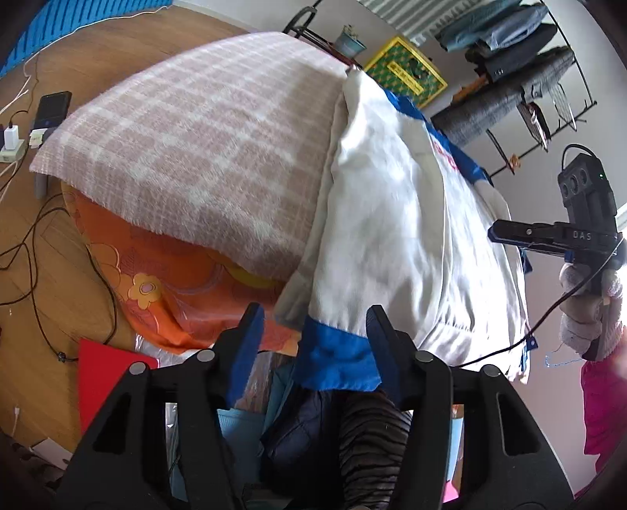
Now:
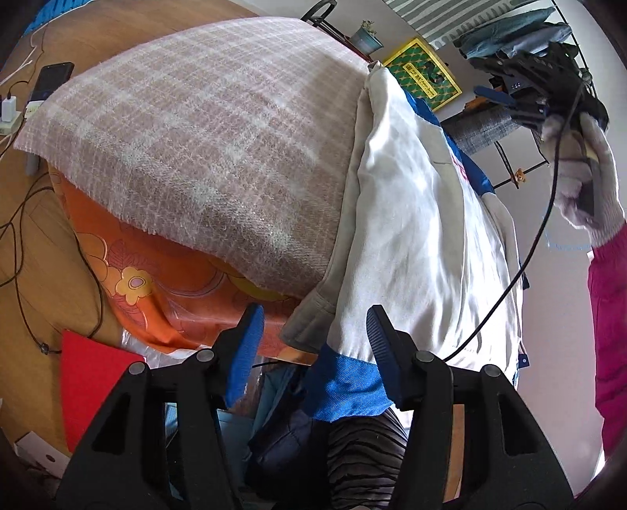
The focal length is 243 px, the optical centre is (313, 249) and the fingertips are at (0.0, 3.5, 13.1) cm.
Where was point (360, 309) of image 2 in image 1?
[335, 283]
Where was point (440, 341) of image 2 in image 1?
[421, 315]
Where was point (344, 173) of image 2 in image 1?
[320, 171]
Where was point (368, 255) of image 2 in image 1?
[338, 236]
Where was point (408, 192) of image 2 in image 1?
[379, 181]
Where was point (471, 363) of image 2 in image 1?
[464, 341]
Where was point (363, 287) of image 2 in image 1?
[336, 263]
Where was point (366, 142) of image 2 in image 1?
[338, 141]
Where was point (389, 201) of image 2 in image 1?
[358, 189]
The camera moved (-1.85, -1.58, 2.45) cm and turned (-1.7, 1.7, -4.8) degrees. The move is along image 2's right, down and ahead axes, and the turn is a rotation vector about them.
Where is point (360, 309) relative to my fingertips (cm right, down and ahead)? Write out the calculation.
In image 1: (335, 283)
Lens distortion: small
Corrected for the turn = (335, 283) rotated by (1.7, -1.7, 4.8) degrees = (325, 277)
Shift in x = 325 - 360 = -35 px
Pixels from centre = 325 - 313 = 12 px
Depth = (focal length * move right - pixels from centre * move ahead) / shift = (243 * (-1.85) - 12 * 2.45) / (-35) = (-449.55 - 29.4) / (-35) = -478.95 / (-35) = 13.7 cm
Right of the camera = (x - centre x) * depth / focal length = (360 - 313) * 13.7 / 243 = 2.6 cm
Down from the camera = (y - centre y) * depth / focal length = (309 - 249) * 13.7 / 243 = 3.4 cm
Offset = (right, down, depth) - fingertips = (2.6, 3.4, 13.7) - (0.0, 3.5, 13.1) = (2.6, -0.1, 0.6) cm
If I closed now, would that point be between the fingertips? maybe
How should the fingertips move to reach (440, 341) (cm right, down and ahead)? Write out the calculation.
In image 1: (421, 315)
Lens distortion: too large to triangulate
Depth ≈ 17.1 cm
Right of the camera ≈ 10.4 cm
Down from the camera ≈ 7.5 cm
Offset = (right, down, depth) - fingertips = (10.4, 7.5, 17.1) - (0.0, 3.5, 13.1) = (10.4, 4.0, 4.0) cm
If I closed now, would that point be between the fingertips? no
